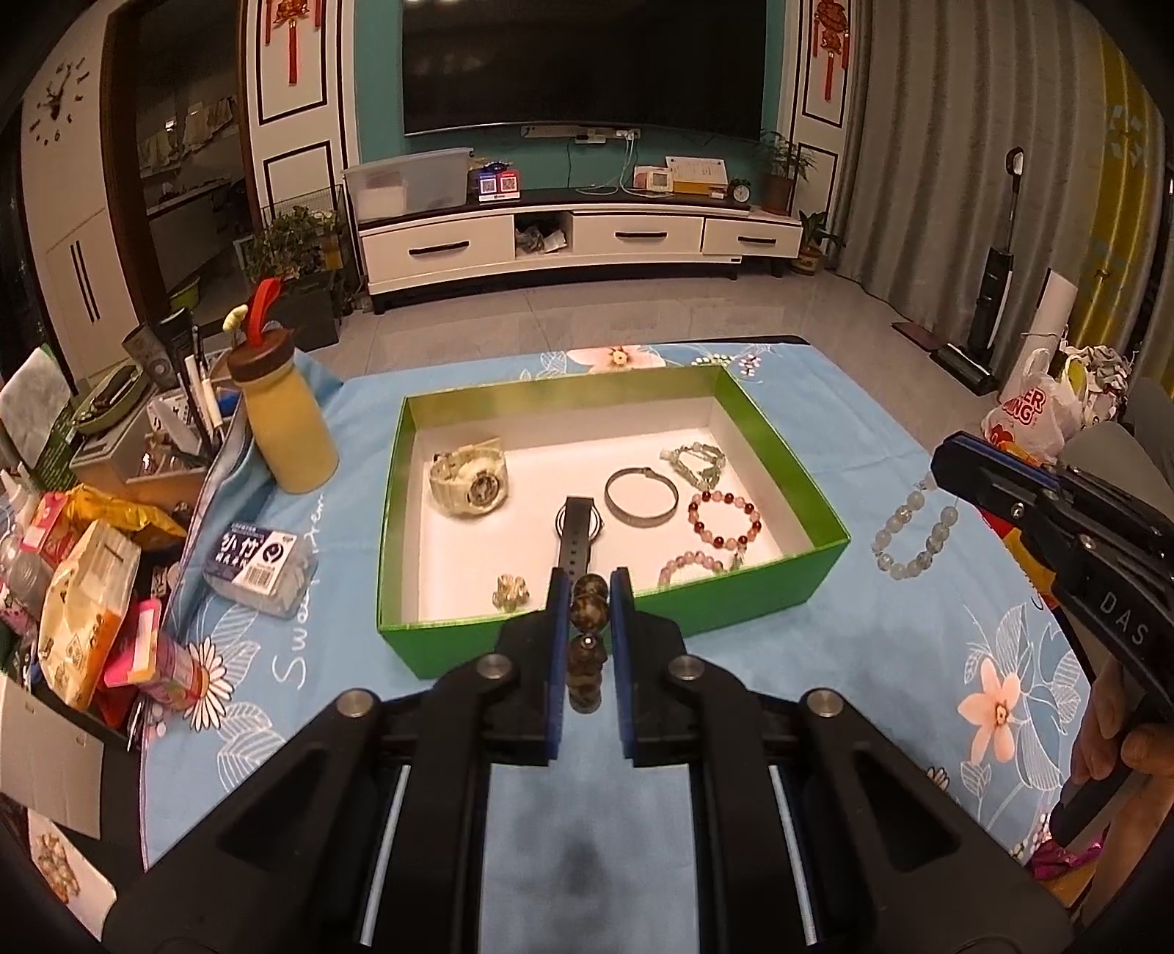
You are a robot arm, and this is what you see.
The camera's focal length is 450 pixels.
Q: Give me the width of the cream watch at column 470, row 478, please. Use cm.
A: about 6.1cm
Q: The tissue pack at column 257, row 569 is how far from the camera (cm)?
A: about 25.4cm
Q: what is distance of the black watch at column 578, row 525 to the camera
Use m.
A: about 0.303m
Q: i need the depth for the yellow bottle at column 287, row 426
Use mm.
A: about 317mm
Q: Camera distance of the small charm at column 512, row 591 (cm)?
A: about 28.1cm
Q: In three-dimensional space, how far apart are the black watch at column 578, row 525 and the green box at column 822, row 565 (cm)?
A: about 16.3cm
